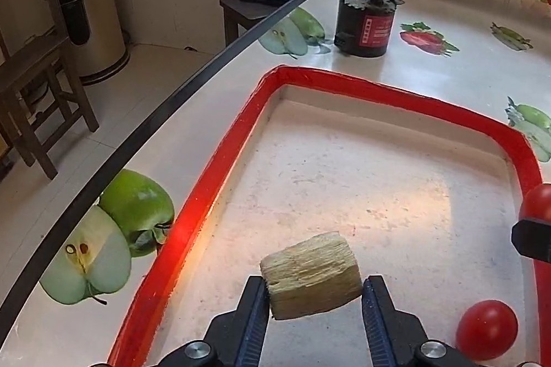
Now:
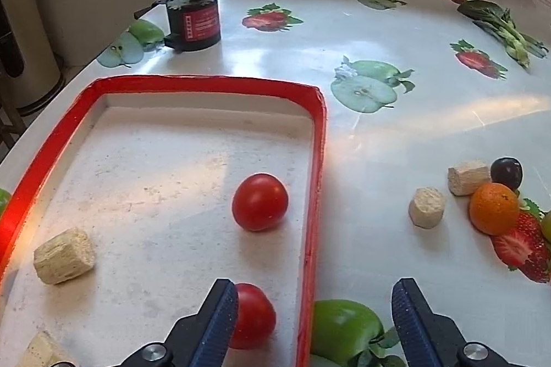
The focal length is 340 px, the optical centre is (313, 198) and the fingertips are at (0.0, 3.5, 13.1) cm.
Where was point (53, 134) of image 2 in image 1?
[236, 122]
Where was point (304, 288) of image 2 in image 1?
[546, 332]
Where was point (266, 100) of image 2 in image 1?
[472, 133]
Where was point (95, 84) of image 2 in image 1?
[278, 70]
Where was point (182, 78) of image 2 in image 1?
[384, 88]
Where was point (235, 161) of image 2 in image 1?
[455, 194]
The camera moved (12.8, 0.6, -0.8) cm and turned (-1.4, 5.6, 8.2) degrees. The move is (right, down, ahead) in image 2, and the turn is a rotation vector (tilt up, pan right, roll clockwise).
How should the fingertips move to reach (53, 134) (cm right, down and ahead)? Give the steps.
Same point in image 1: (236, 122)
Lens distortion: too large to triangulate
Estimated depth ≈ 20.0 cm
Right of the camera ≈ -19.9 cm
Down from the camera ≈ -4.9 cm
Offset = (right, down, depth) − fingertips = (-19.9, -4.9, 20.0) − (0.0, 3.5, 13.1) = (-19.9, -8.4, 6.9) cm
If I closed now, would that point be between the fingertips? no
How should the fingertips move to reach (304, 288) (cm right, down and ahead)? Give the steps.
Same point in image 1: (546, 332)
Lens distortion: too large to triangulate
Estimated depth ≈ 16.4 cm
Right of the camera ≈ -0.5 cm
Down from the camera ≈ 4.5 cm
Offset = (right, down, depth) − fingertips = (-0.5, 4.5, 16.4) − (0.0, 3.5, 13.1) = (-0.5, 1.0, 3.3) cm
If I closed now, would that point be between the fingertips? no
